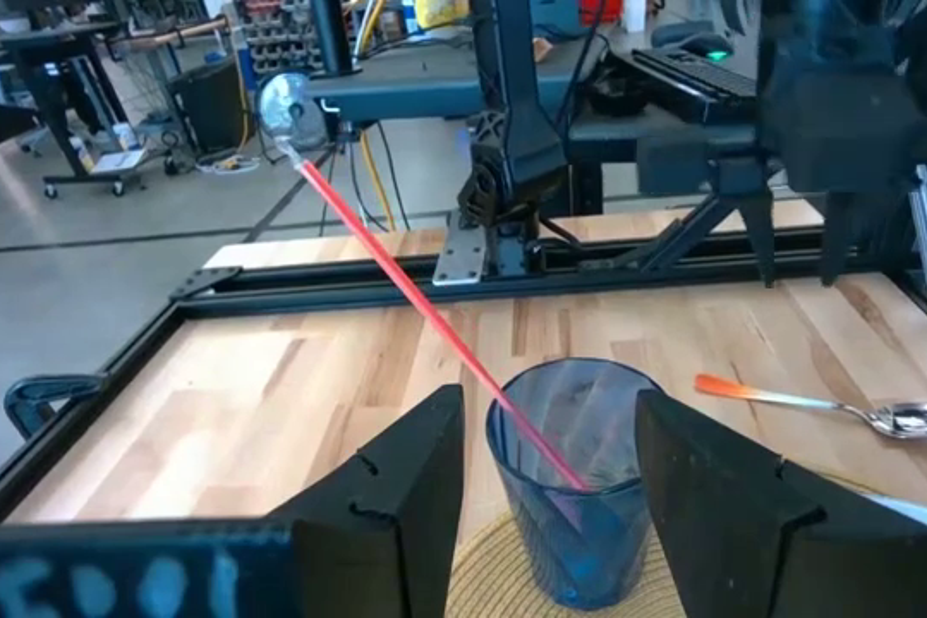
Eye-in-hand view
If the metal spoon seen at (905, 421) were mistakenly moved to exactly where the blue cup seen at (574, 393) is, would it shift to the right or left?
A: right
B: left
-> B
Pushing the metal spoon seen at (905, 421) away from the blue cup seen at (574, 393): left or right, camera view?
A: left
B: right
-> B
